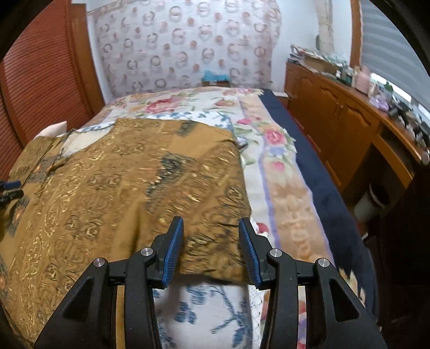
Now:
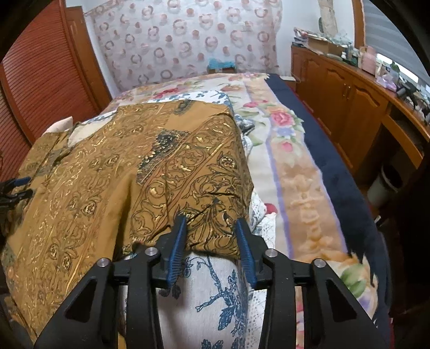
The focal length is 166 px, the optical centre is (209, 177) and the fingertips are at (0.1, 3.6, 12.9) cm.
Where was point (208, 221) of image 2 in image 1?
[222, 250]
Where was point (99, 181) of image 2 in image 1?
[100, 202]
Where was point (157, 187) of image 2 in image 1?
[166, 216]
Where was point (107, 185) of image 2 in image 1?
[109, 208]
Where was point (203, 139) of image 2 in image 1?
[210, 168]
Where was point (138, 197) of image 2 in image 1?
[147, 227]
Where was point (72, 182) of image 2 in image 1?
[69, 198]
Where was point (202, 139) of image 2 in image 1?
[209, 168]
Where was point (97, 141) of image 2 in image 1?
[95, 156]
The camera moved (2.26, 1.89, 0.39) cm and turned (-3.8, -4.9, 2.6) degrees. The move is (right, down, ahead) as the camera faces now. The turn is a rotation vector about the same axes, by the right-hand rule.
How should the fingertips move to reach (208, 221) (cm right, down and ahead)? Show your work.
Match in image 1: (222, 250)
Lens distortion: small
Without the rotation = (222, 250) rotated by (3.8, 4.9, -2.6) degrees = (239, 237)
Disparity in x = 239 − 208 = 31 px
Pixels from centre = 239 − 209 = 30 px
Depth = (focal length × move right − pixels from centre × move ahead) / disparity = (166 × 2.26 − 30 × 0.39) / 31 = (375.16 − 11.7) / 31 = 363.46 / 31 = 11.7 cm
Right of the camera = (x − centre x) × depth / focal length = (208 − 209) × 11.7 / 166 = -0.1 cm
Down from the camera = (y − centre y) × depth / focal length = (221 − 177) × 11.7 / 166 = 3.1 cm
From the fingertips = (right, down, depth) − fingertips = (-0.1, 3.1, 11.7) − (0.1, 3.6, 12.9) = (-0.2, -0.5, -1.2) cm
Would closing now pinch that exact spot? yes
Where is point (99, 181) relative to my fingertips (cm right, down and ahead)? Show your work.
Match in image 1: (100, 202)
Lens distortion: too large to triangulate
Estimated depth ≈ 16.9 cm
Right of the camera ≈ -13.3 cm
Down from the camera ≈ 0.5 cm
From the fingertips = (right, down, depth) − fingertips = (-13.3, 0.5, 16.9) − (0.1, 3.6, 12.9) = (-13.4, -3.1, 4.0) cm
Would closing now pinch that exact spot? no
